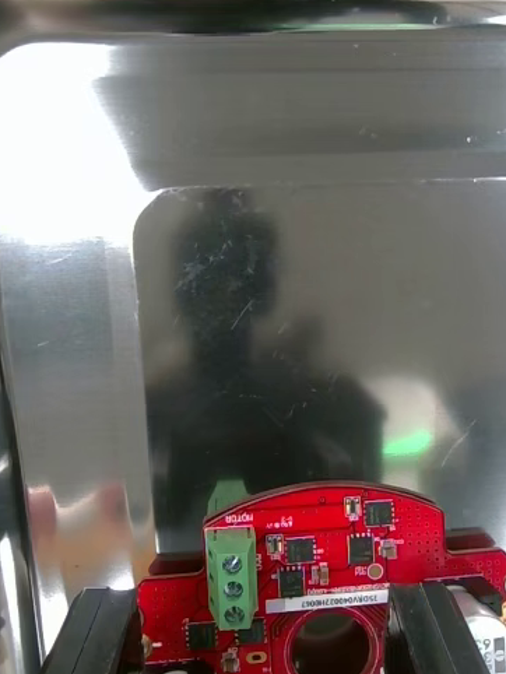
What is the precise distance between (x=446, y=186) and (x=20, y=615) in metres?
0.13

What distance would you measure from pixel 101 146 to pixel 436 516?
107mm

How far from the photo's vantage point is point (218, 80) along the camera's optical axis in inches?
4.31

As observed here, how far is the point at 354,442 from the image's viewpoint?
0.12 m

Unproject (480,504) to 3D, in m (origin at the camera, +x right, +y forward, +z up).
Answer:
(0.053, 0.126, -0.039)

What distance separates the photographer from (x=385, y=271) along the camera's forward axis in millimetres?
117

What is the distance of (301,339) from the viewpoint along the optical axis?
0.387 feet

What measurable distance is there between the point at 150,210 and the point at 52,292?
2.6cm

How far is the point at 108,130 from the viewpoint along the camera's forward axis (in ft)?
0.36

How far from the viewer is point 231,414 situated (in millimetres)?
120

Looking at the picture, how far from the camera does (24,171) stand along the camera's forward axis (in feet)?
0.36

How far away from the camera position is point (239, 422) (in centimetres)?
12.0

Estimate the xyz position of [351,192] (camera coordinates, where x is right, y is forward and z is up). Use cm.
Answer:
(2.0, 11.4, 3.0)

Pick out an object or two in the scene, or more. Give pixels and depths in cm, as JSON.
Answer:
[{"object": "round red circuit board", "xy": [320, 583], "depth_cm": 11.9}]
